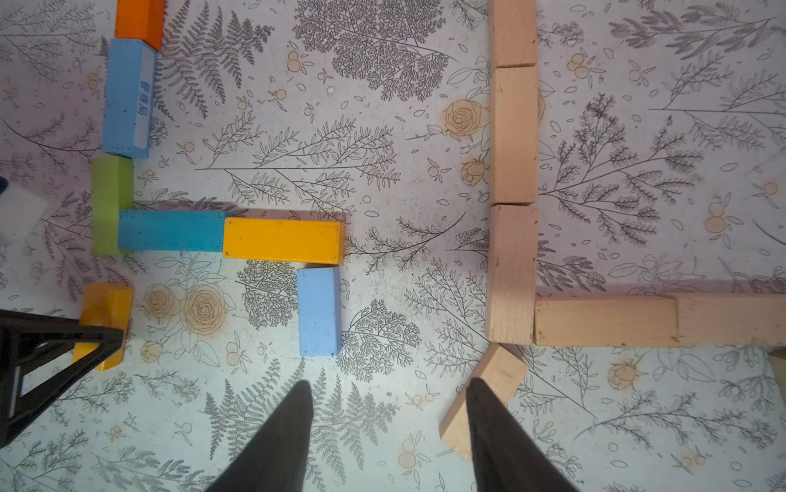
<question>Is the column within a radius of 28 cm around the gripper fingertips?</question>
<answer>yep</answer>
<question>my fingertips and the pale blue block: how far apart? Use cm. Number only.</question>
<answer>12.1</answer>
